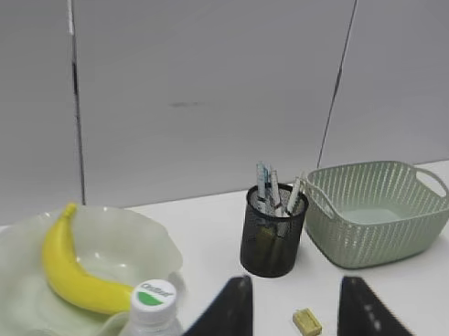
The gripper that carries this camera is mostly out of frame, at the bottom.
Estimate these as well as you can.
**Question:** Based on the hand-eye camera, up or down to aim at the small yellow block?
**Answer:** Camera frame says down.

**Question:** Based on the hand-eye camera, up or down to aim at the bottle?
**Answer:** Camera frame says down.

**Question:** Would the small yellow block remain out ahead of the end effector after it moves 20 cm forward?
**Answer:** yep

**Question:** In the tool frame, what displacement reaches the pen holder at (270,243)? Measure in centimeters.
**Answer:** Move the gripper 2.5 cm to the left, 19.1 cm down and 40.0 cm forward.

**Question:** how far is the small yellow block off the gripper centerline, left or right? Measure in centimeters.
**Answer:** Should be 2.1 cm to the right.

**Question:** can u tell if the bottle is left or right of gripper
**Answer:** The bottle? left.

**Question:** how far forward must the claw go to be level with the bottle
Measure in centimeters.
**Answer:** I'd say 15.6 cm.

